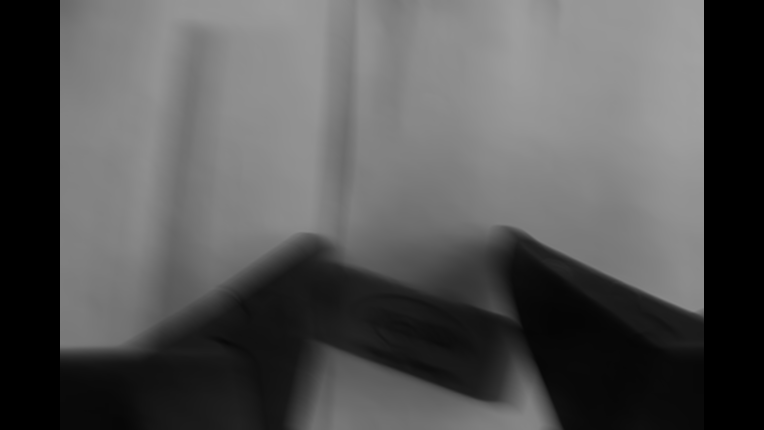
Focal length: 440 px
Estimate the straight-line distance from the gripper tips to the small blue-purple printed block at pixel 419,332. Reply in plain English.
The small blue-purple printed block at pixel 419,332 is 1.9 centimeters away.
